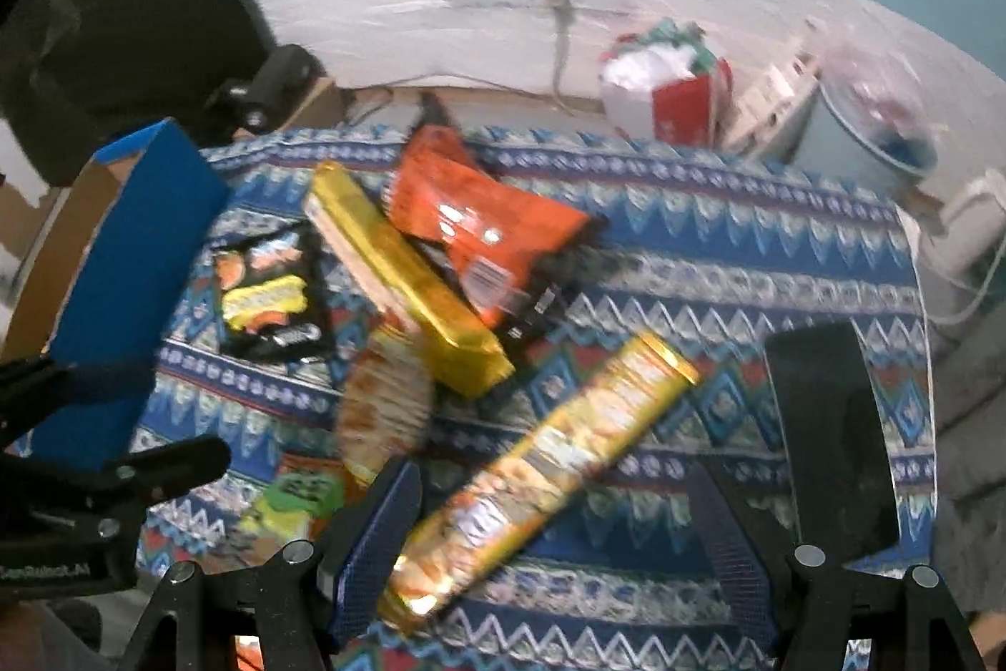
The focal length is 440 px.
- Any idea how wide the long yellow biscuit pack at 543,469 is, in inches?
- 1.7 inches, roughly.
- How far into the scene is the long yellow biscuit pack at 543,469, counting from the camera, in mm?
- The depth is 220 millimeters.
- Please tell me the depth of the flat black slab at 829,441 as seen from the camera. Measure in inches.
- It's about 9.2 inches away.
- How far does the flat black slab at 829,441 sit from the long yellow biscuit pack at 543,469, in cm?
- About 17.8 centimeters apart.
